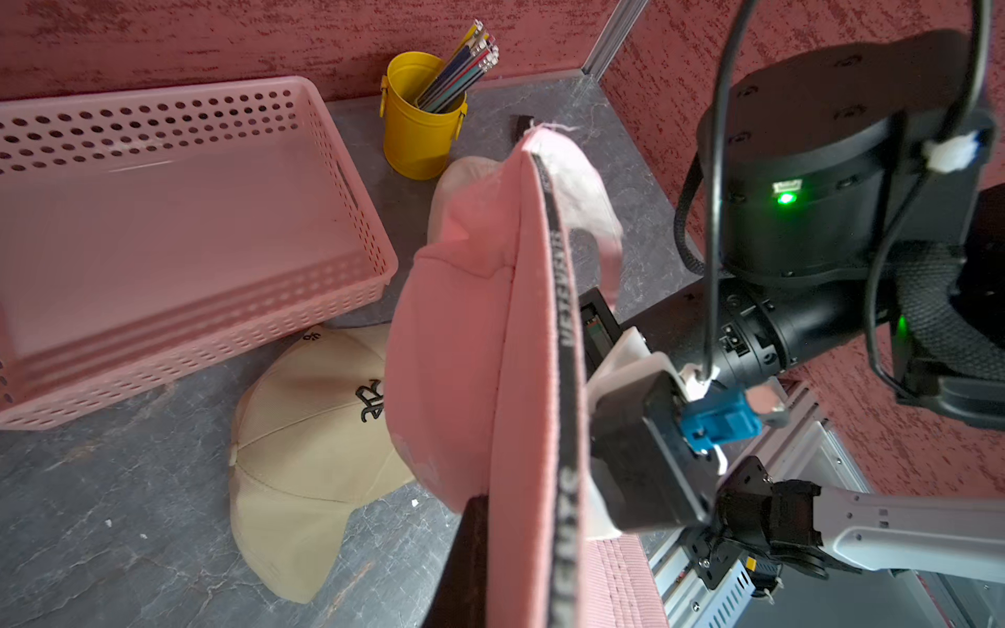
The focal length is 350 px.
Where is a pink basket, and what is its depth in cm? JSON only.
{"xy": [193, 234], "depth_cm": 39.1}
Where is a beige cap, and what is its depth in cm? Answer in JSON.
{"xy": [315, 461], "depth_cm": 29.4}
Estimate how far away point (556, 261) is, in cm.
7.0
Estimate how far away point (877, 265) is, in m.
0.140
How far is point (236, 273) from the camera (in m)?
0.394
